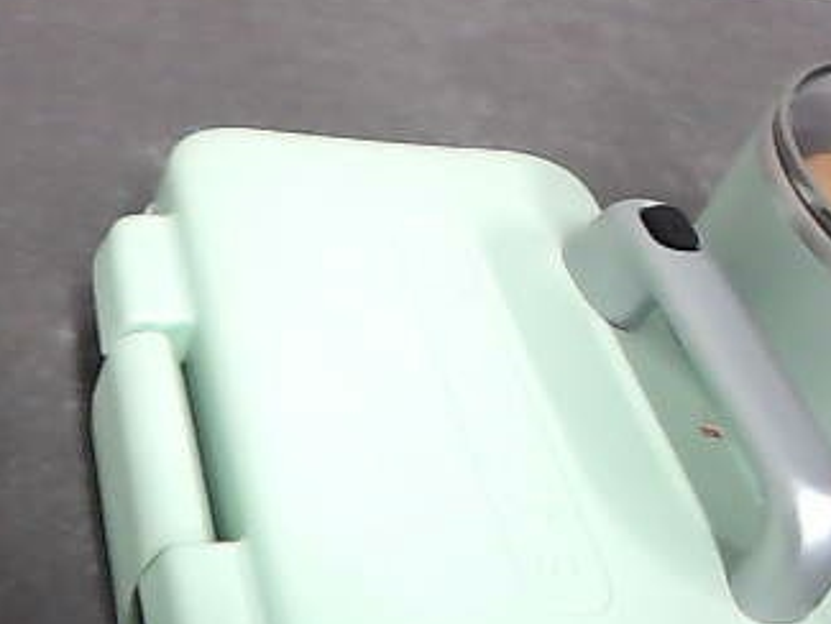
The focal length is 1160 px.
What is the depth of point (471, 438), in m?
0.333
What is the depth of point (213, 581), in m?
0.293
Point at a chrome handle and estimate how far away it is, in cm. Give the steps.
Location: (635, 259)
Edges: (621, 204), (820, 596)
Size in the image = sqrt((820 - 621)^2 + (596 - 204)^2) = 440 px
Actual size ≈ 13.5 cm
Depth = focal length * actual size / size in the image = 1160 * 13.5 / 440 = 35.6 cm
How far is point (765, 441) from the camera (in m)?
0.313
